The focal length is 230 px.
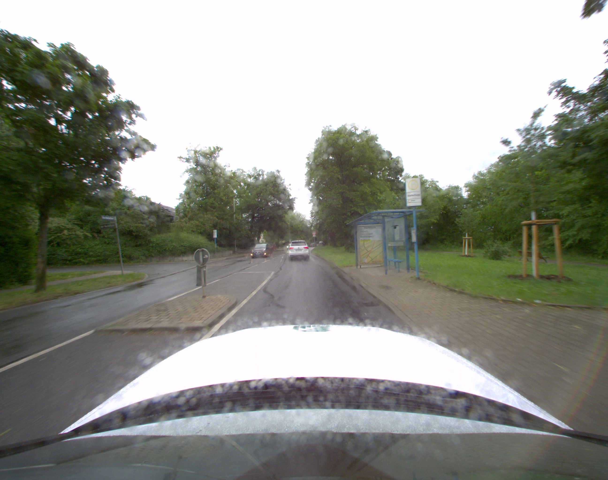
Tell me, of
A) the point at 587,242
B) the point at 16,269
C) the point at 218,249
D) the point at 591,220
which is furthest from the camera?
the point at 218,249

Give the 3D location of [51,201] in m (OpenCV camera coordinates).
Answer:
(-8.13, -1.16, 7.21)

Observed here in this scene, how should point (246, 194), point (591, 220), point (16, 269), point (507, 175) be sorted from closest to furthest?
point (507, 175) < point (16, 269) < point (591, 220) < point (246, 194)

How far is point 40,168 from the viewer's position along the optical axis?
6.33 m

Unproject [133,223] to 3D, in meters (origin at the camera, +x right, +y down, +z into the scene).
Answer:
(-14.98, -1.25, 19.45)

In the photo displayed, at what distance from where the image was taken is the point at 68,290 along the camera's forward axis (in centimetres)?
736

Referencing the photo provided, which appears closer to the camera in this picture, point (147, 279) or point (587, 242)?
point (147, 279)

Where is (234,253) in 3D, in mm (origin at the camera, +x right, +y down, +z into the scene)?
(-10998, 2200, 34012)

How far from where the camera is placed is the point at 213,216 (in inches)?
1148

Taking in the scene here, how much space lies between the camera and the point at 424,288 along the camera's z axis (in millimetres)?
6032

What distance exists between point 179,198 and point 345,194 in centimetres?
2651

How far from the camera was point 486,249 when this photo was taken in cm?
1831

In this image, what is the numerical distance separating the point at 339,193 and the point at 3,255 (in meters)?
23.5

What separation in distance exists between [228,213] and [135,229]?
45.7 ft

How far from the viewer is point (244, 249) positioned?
38.6 m

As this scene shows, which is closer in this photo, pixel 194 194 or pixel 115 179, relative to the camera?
pixel 115 179

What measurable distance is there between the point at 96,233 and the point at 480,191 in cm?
4415

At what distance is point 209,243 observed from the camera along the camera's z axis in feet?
86.1

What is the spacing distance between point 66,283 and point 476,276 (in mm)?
14698

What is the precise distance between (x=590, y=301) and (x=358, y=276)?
5.54 m

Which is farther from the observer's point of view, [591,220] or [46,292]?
[591,220]

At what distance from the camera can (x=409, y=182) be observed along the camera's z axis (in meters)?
7.42

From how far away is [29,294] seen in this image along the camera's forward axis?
6.81m
